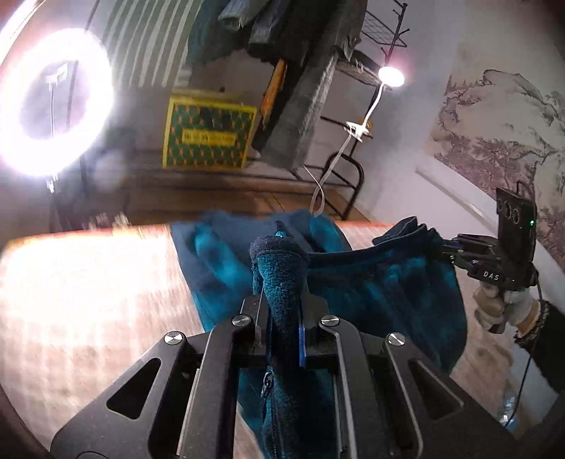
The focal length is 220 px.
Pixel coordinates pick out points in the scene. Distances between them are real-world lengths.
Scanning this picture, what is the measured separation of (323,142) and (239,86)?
2.701 feet

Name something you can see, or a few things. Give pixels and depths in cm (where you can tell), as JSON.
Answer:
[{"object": "bright ring light", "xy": [53, 103]}, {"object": "teal fleece jacket", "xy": [389, 283]}, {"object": "clip lamp", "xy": [391, 76], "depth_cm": 66.5}, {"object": "worktop", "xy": [89, 300]}]

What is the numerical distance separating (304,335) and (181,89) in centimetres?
93.3

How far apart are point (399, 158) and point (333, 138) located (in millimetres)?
521

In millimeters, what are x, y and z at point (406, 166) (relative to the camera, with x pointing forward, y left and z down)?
(1233, -809, -386)

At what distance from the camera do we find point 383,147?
1406 millimetres

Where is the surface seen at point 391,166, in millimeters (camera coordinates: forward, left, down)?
(1350, -753, -409)

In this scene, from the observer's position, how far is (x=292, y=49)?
1.818 feet

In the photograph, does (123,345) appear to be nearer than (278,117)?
Yes

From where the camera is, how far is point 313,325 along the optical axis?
0.261 feet

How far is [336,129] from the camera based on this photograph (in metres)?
1.495

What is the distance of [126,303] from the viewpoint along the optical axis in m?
0.233

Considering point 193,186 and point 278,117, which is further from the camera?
point 193,186

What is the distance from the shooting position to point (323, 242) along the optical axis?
1.302ft

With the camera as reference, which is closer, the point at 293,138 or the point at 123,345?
the point at 123,345

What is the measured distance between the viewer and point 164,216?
2.959 feet

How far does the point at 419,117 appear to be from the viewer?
3.592 ft

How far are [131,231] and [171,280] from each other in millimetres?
140
